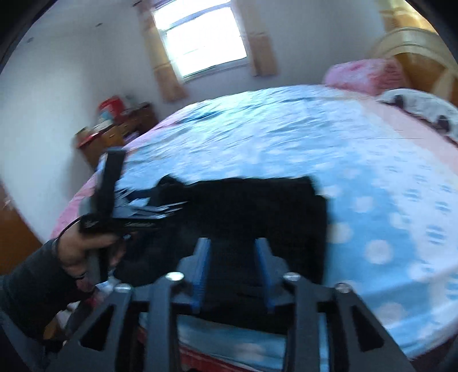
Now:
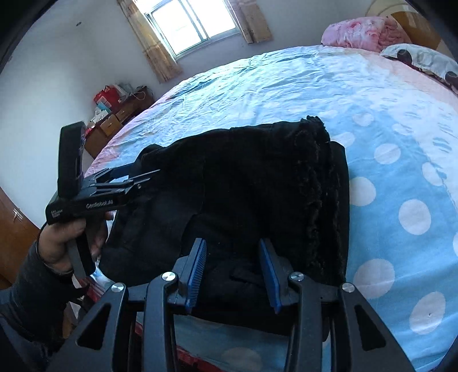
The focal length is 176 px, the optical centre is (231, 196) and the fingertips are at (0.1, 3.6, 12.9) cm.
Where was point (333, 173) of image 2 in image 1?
[318, 219]
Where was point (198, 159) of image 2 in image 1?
[215, 198]
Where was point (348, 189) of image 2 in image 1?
[330, 231]
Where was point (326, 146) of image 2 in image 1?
[315, 198]
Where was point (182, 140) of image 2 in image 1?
[204, 182]
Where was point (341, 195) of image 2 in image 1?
[323, 234]
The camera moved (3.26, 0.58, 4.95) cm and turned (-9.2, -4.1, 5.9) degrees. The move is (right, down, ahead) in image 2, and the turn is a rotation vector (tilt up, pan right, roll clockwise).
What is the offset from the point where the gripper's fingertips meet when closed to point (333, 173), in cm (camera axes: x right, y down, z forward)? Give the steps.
In image 1: (318, 219)
Lens distortion: too large to triangulate
Estimated depth ≈ 12.0 cm
Right of the camera ≈ 8.0 cm
Down from the camera ≈ -1.8 cm
Offset = (right, down, depth) - fingertips = (8.0, -1.8, 12.0) - (0.1, 3.6, 12.9) = (7.9, -5.4, -0.9) cm
If I closed now, would that point be between the fingertips? no
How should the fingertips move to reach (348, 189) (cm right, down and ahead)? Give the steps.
In image 1: (330, 231)
Lens distortion: too large to triangulate
Estimated depth ≈ 11.9 cm
Right of the camera ≈ 9.4 cm
Down from the camera ≈ -0.5 cm
Offset = (right, down, depth) - fingertips = (9.4, -0.5, 11.9) - (0.1, 3.6, 12.9) = (9.3, -4.1, -1.0) cm
If I closed now, would that point be between the fingertips? no
